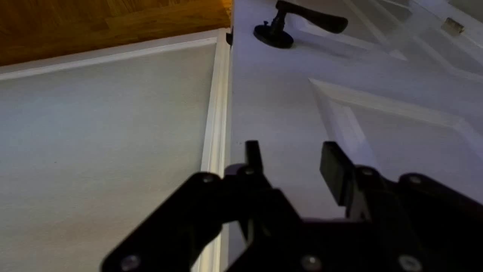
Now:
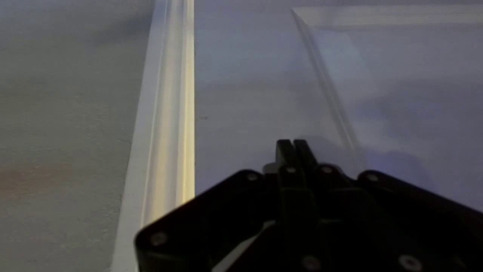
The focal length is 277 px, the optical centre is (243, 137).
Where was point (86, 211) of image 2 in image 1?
out of view
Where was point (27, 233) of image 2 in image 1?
out of view
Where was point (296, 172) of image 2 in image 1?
on the gripper
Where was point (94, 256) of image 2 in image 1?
out of view
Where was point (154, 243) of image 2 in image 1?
on the gripper
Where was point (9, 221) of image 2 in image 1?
out of view
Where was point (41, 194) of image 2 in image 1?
out of view
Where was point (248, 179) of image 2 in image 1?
on the gripper
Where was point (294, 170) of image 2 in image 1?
on the gripper
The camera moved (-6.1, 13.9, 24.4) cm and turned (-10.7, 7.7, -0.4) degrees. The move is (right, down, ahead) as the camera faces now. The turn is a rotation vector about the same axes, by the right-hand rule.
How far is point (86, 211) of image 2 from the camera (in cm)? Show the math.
Match in image 1: out of view, so can't triangulate
Depth by eye ≈ 24.4 cm
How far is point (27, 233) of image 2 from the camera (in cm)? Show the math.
Match in image 1: out of view, so can't triangulate
Depth by eye ≈ 23.6 cm
